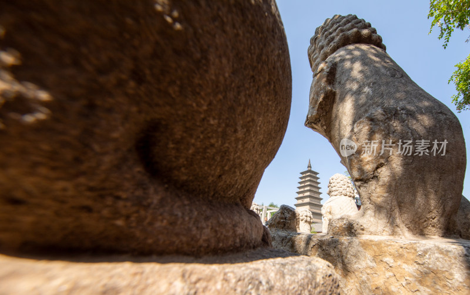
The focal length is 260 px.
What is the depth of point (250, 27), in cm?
111.1
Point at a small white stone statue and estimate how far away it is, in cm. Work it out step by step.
Location: (338, 199)
Opposite edges: (326, 232), (346, 176)
Apparent size = √((346 - 326)² + (232 - 176)²) = 59 px
Actual size ≈ 115.0 cm
Distance = focal length × actual size / apparent size = 260 × 115.0 / 59 = 506.8 cm
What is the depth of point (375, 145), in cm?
207.3
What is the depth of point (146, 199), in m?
1.025
